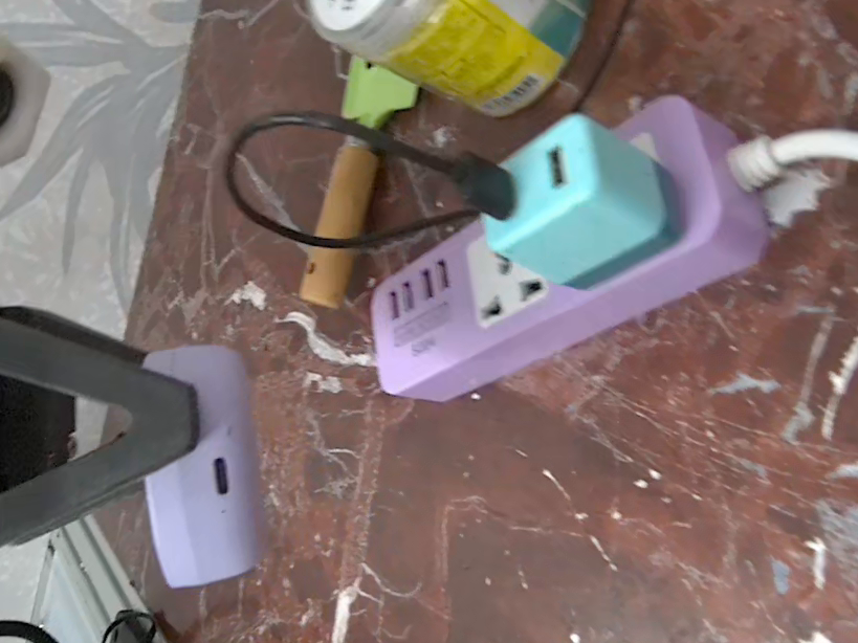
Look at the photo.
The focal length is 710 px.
What's the actual width across the teal charger (cm)? Maybe 4.9cm.
